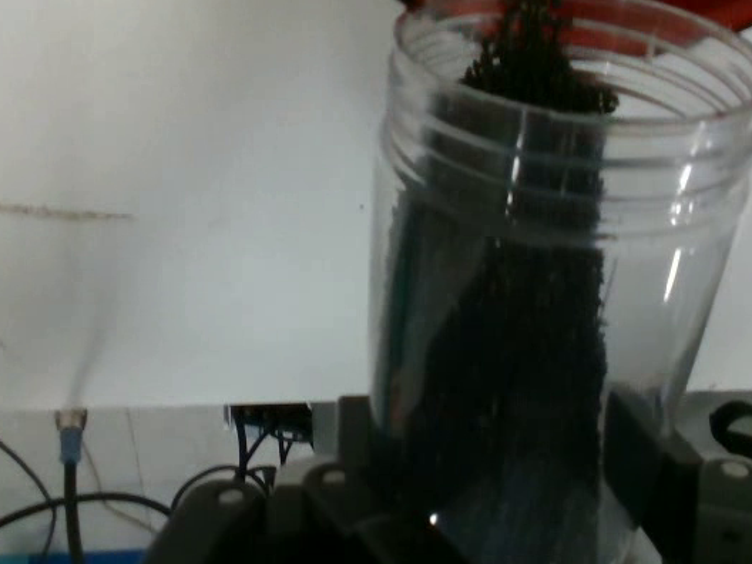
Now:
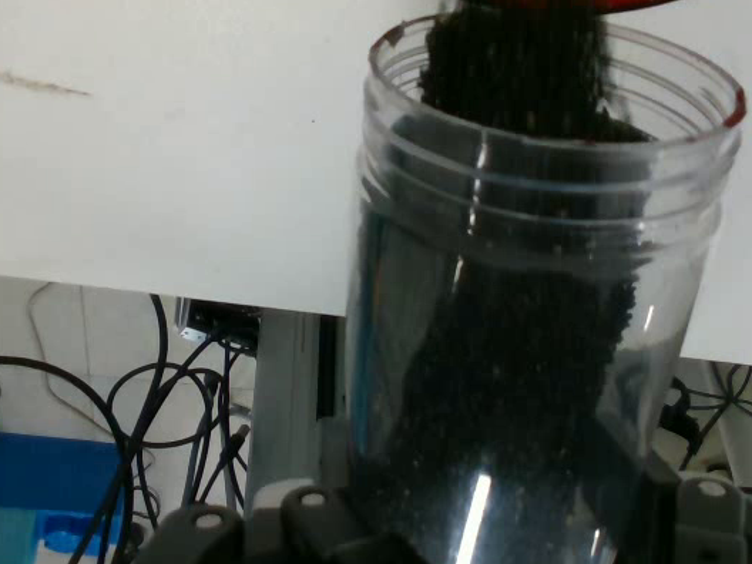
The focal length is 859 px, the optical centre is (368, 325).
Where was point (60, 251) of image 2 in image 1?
[115, 378]
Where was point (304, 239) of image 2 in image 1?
[361, 329]
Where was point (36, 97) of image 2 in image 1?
[77, 230]
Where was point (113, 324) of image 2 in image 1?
[160, 428]
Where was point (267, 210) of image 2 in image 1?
[320, 305]
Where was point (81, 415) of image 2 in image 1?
[139, 524]
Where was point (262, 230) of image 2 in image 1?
[317, 325]
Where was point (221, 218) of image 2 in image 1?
[275, 320]
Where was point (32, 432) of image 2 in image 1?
[92, 548]
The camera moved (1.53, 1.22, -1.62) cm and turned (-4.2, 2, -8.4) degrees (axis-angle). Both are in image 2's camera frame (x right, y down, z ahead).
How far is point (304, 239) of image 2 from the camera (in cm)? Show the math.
In image 1: (361, 329)
Lens distortion: small
Corrected for the turn = (361, 329) rotated by (4.2, -2, 8.4) degrees = (335, 263)
Parallax in x = 335 - 304 = 31 px
Pixels from centre = 335 - 368 = -33 px
Depth = (focal length * move right - pixels from centre * move ahead) / parallax = (859 * 1.53 - (-33) * (-1.62)) / 31 = (1314.27 - 53.46) / 31 = 1260.81 / 31 = 40.7 cm
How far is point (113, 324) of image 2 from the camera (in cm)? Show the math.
In image 1: (160, 428)
Lens distortion: small
Corrected for the turn = (160, 428) rotated by (4.2, -2, 8.4) degrees = (121, 332)
Parallax in x = 121 - 113 = 8 px, too small to triangulate
Depth by eye ~ 133.3 cm
